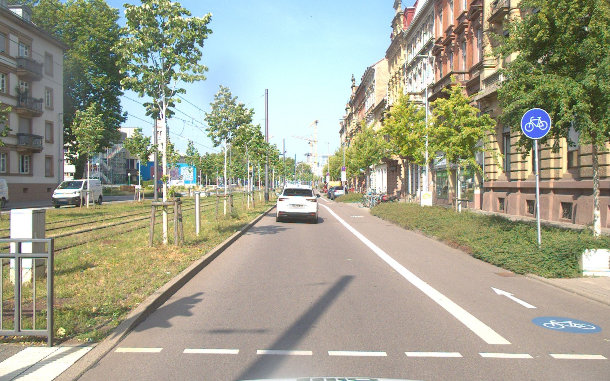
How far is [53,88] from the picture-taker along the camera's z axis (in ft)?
167

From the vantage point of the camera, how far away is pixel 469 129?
20.2m

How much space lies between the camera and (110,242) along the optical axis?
13156 millimetres

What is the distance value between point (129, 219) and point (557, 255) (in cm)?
1852

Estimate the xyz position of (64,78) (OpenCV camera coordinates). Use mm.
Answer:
(-26823, -11371, 56023)

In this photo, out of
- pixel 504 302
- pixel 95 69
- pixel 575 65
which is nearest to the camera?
pixel 504 302

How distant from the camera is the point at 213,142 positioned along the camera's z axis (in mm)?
22176

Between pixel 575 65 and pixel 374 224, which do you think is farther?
pixel 374 224

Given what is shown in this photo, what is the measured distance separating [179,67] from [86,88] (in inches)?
1935

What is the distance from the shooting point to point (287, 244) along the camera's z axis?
13.4 m

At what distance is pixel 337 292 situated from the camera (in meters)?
7.45

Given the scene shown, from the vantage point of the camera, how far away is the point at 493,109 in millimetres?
28761

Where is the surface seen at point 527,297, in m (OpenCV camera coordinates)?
(3.21, 1.54, 7.56)

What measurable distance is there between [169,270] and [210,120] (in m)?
14.3

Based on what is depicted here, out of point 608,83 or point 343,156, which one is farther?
point 343,156

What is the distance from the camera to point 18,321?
5481mm

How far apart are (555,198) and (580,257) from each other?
13.2 meters

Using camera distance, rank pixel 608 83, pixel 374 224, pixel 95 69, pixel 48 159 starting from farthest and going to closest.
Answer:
pixel 95 69 → pixel 48 159 → pixel 374 224 → pixel 608 83

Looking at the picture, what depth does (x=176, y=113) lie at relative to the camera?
1230 cm

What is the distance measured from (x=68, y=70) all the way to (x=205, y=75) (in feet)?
171

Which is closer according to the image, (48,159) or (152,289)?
(152,289)

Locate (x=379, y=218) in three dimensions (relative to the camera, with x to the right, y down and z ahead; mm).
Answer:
(3615, 1518, 26569)

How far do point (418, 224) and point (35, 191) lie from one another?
40537 millimetres
